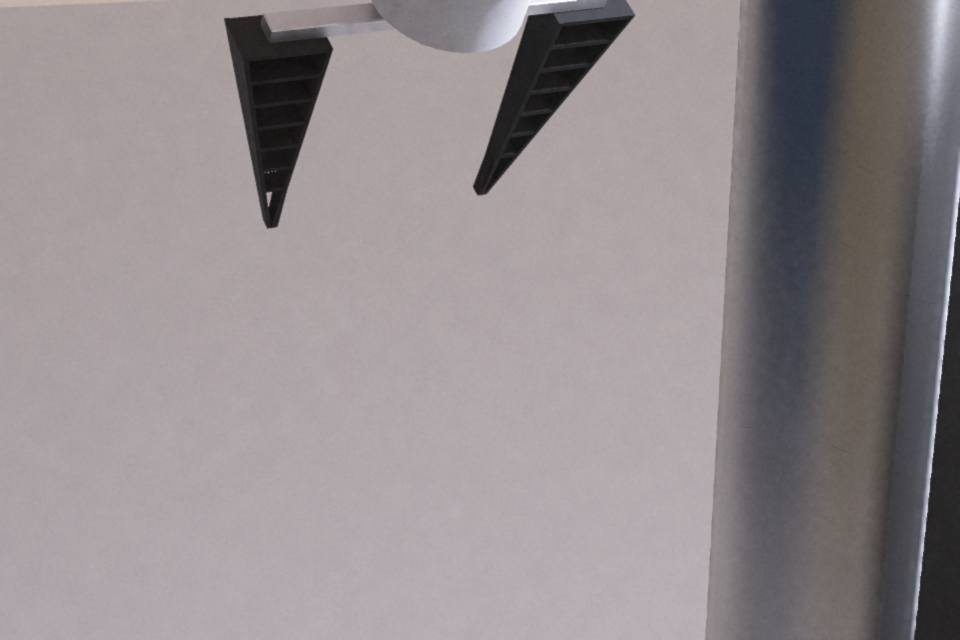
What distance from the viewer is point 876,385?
0.378m

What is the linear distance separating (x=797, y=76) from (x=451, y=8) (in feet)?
0.788

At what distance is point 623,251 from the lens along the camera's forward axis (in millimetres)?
3634

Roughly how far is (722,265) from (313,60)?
119.78 inches

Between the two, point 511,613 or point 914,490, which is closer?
point 914,490

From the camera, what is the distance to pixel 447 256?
11.702 ft

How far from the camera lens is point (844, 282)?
1.213 feet

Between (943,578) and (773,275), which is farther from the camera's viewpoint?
(943,578)

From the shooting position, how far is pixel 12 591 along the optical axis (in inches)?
99.06

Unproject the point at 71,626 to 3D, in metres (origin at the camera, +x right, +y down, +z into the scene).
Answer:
(-0.564, 0.423, 2.454)

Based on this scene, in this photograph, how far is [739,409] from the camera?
39.4 cm

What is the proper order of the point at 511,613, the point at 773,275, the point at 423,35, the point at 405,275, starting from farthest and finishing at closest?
the point at 405,275 > the point at 511,613 > the point at 423,35 > the point at 773,275

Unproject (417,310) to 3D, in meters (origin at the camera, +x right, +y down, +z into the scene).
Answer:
(-0.118, -0.018, 3.351)

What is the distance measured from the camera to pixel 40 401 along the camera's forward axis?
298.0 centimetres

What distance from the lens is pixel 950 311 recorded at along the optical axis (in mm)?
516

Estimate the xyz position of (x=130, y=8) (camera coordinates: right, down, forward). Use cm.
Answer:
(-95.0, -84.7, 483.4)

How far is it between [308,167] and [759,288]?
11.783 feet

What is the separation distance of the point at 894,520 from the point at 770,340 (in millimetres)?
51

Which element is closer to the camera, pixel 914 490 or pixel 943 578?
pixel 914 490

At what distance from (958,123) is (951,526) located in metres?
0.202

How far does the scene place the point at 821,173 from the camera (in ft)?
1.191

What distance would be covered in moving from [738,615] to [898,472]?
0.167 ft

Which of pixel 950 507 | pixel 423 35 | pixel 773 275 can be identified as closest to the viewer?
pixel 773 275
